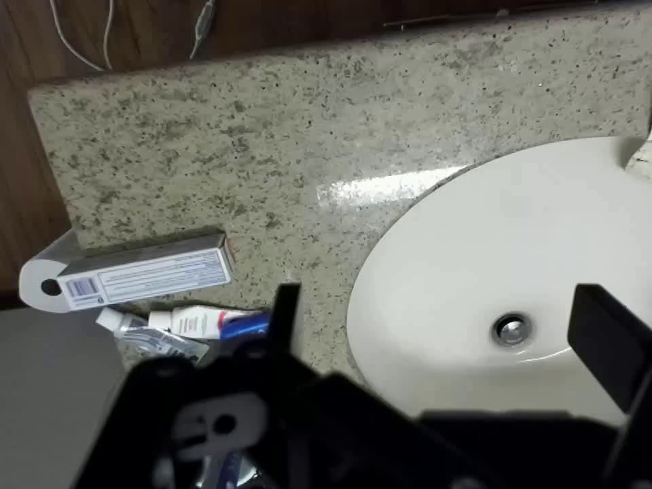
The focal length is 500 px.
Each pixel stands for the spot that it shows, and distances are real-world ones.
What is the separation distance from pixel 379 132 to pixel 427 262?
5.49 inches

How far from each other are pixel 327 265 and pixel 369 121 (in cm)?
13.4

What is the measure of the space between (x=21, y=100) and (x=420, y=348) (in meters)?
1.354

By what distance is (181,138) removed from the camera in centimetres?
40.9

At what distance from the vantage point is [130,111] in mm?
402

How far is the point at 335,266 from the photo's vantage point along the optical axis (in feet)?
1.489

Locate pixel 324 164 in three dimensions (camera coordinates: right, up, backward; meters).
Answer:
(-0.001, 0.067, -0.416)

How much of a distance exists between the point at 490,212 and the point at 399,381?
193 millimetres

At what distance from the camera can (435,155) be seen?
410mm

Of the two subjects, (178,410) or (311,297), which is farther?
(311,297)

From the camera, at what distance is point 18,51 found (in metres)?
1.309

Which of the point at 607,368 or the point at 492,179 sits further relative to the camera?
the point at 492,179

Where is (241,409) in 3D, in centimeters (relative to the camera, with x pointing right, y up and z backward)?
(-1.9, -3.7, -11.2)

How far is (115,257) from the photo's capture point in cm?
43.9

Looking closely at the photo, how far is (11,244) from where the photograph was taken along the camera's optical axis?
61.89 inches

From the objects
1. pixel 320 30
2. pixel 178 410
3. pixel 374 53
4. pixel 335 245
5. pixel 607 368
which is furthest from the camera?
pixel 320 30

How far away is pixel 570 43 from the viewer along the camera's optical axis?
374 mm

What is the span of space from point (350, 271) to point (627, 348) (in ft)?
1.098

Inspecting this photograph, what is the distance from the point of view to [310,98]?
394 mm

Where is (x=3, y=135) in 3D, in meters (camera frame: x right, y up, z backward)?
(-0.897, 0.304, -1.417)

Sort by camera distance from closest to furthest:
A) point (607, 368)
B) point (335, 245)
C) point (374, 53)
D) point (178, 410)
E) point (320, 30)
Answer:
point (178, 410), point (607, 368), point (374, 53), point (335, 245), point (320, 30)

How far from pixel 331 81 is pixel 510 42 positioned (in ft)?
0.457
